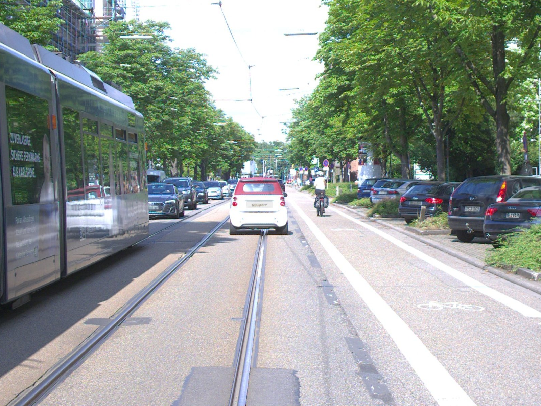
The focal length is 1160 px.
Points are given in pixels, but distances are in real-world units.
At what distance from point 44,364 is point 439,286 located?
8.58 meters

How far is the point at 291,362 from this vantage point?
31.5ft

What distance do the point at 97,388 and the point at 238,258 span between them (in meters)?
13.2

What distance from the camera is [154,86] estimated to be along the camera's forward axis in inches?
2789

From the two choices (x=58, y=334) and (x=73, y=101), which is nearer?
(x=58, y=334)

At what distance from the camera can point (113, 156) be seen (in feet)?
61.6

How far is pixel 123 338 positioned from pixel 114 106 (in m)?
8.41

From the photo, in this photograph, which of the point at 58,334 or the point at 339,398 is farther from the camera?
the point at 58,334

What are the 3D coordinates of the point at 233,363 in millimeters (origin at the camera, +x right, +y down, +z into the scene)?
(-312, 1325, 9659)

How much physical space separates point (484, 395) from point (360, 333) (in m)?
3.31

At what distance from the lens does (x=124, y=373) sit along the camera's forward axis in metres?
9.26

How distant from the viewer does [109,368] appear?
9423 mm

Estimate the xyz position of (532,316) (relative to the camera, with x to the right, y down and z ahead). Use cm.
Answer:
(304, 131, 1344)

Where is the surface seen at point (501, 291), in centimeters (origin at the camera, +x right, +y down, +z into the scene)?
(328, 125, 1643)

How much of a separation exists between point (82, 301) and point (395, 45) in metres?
33.5

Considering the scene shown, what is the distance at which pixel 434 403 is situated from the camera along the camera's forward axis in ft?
26.6

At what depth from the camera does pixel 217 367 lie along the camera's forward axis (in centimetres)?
938

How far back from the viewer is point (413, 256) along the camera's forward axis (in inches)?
915

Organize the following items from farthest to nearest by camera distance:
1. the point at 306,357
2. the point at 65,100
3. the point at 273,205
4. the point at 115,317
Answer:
the point at 273,205, the point at 65,100, the point at 115,317, the point at 306,357

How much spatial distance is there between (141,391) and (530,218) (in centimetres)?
1606

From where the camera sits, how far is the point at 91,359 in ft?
33.4

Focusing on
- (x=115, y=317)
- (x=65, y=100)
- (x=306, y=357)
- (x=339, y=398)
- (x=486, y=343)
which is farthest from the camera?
(x=65, y=100)

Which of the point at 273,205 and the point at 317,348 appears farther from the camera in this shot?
the point at 273,205
